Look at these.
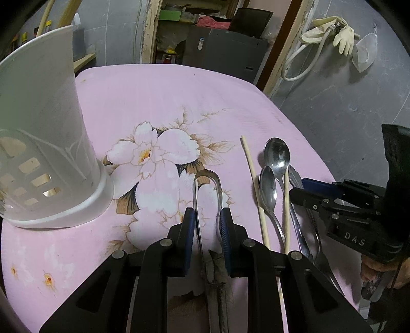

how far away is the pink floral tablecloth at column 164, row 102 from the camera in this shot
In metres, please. 0.208
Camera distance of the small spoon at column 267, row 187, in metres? 0.144
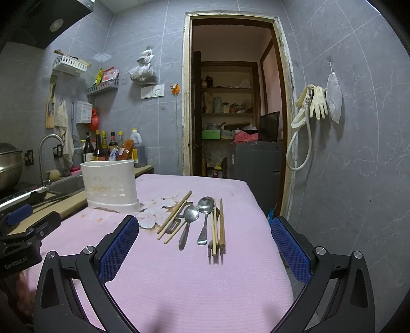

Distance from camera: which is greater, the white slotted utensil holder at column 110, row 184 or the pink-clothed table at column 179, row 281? white slotted utensil holder
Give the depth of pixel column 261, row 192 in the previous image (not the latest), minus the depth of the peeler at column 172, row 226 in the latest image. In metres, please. -0.173
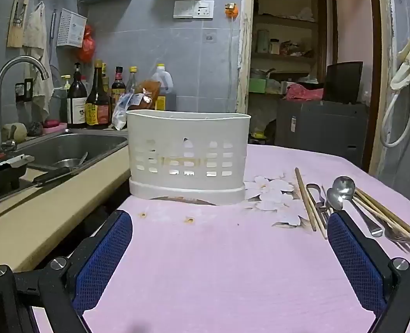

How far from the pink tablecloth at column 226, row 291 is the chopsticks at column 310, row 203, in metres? 0.225
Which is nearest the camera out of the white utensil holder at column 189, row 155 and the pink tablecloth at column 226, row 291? pink tablecloth
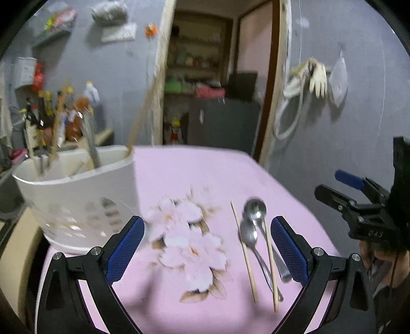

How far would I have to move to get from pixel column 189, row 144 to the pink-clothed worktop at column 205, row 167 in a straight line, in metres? 1.256
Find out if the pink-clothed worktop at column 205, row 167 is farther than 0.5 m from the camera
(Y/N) N
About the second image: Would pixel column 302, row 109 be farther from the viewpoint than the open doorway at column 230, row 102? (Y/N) N
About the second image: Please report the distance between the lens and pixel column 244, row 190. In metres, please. 0.529
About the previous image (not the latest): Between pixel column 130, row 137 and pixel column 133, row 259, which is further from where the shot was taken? pixel column 130, row 137
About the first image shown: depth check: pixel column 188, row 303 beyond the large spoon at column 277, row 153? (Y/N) N
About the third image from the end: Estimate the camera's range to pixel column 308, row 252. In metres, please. 0.061
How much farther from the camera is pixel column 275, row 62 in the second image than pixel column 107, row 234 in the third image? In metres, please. 1.168
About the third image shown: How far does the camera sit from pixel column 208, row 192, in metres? 0.348
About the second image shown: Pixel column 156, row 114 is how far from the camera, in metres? 0.965
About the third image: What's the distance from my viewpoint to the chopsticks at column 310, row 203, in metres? 0.351
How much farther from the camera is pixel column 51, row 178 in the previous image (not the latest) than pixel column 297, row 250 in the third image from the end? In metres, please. 0.275
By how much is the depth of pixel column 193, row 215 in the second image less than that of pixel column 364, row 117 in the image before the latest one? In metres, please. 0.902
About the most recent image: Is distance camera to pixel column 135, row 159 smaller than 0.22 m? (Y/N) N
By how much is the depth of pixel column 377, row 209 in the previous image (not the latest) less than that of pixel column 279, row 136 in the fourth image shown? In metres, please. 0.580
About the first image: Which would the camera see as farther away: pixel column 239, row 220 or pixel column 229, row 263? pixel column 239, row 220
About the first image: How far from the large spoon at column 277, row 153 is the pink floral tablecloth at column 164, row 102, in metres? 0.169
